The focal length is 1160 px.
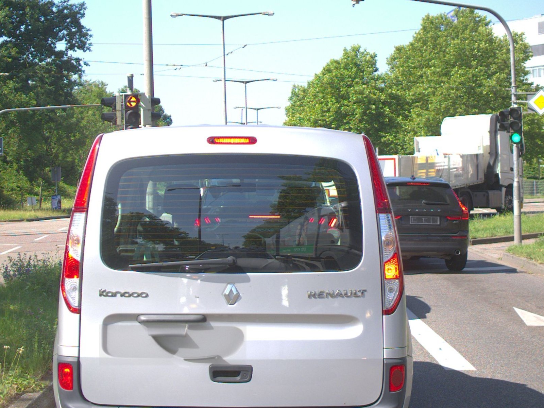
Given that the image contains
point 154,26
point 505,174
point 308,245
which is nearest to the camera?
point 308,245

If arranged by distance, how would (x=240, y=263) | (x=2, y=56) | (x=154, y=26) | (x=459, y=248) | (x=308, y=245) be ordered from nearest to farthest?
(x=240, y=263), (x=308, y=245), (x=459, y=248), (x=154, y=26), (x=2, y=56)

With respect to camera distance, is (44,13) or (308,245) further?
(44,13)

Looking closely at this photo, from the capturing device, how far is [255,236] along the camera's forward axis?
5294 mm

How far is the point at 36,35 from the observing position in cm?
7361

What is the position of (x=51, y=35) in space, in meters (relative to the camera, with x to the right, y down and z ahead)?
(-13.94, -10.56, 73.38)

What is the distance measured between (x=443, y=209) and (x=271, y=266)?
1425 cm

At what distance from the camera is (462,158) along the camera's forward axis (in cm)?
3709

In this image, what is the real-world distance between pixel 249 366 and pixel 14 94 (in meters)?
64.3

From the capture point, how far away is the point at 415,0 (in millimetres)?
24494

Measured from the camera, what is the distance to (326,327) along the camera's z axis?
536 cm

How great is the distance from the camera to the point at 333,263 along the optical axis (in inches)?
210

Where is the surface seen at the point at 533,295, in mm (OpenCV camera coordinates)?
(3633, 1264, 16248)

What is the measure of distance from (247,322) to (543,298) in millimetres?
11119

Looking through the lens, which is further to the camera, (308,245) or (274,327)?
(308,245)

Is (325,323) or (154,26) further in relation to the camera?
(154,26)

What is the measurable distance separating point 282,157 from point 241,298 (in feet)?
2.22

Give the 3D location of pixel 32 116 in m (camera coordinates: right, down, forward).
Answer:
(-14.01, -5.07, 67.95)

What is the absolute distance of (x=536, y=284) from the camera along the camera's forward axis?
18.1m

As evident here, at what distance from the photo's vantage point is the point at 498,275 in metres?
19.5

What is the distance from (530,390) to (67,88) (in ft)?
229

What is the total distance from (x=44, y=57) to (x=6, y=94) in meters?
7.15

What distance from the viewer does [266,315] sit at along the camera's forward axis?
5330mm
